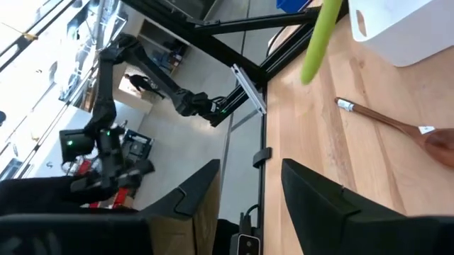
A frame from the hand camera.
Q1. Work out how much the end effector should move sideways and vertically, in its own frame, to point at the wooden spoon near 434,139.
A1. 20.7 cm right / 3.8 cm down

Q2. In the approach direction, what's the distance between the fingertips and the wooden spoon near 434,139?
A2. 12.7 cm

